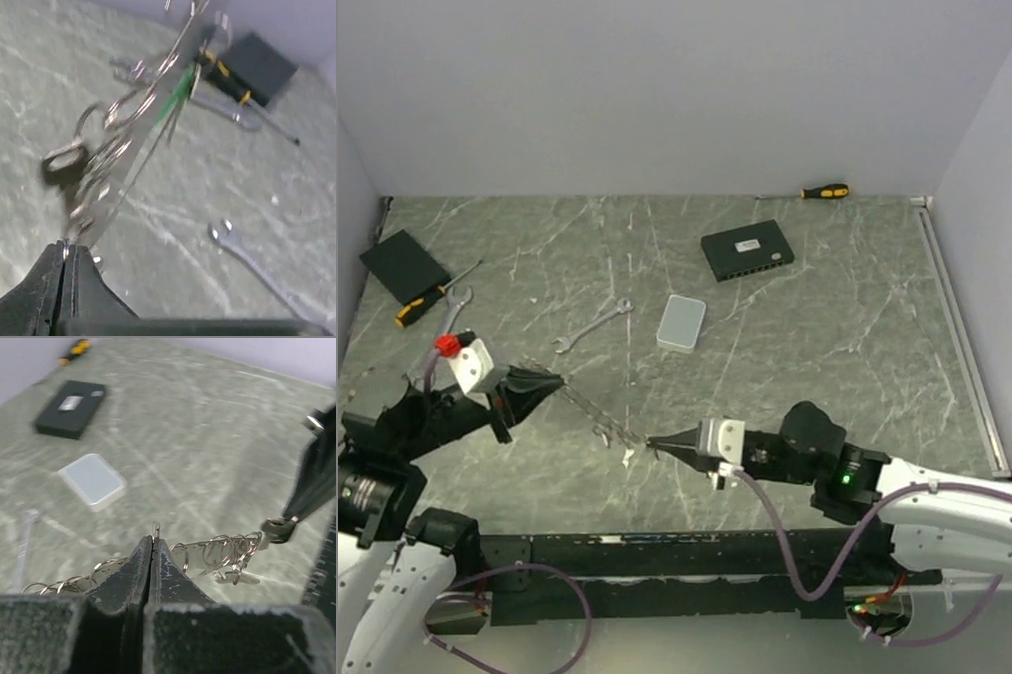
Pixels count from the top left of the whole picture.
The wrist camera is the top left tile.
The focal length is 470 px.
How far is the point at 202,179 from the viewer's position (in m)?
0.548

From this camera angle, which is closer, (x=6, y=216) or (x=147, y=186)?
(x=6, y=216)

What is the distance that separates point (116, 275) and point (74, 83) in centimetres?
24.9

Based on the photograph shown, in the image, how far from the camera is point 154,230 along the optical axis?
18.08 inches

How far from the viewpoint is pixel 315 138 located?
747mm

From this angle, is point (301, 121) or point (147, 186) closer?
point (147, 186)

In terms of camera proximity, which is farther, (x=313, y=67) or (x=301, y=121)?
(x=313, y=67)

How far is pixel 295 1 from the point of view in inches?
32.30

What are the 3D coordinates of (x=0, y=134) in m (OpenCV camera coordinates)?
(-0.162, -0.033, 0.437)

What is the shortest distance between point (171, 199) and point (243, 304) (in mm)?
125

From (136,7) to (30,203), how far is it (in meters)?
0.437

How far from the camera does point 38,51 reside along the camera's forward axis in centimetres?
54.9

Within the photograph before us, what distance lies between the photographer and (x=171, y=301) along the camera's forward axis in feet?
1.358

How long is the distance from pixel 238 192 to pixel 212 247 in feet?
0.339

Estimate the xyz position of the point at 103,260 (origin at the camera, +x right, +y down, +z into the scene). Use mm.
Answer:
(-57, 81, 405)

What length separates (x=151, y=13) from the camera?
0.748m

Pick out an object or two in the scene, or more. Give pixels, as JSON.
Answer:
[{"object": "green tag", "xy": [179, 91]}]

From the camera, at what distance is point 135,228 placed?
44.9cm
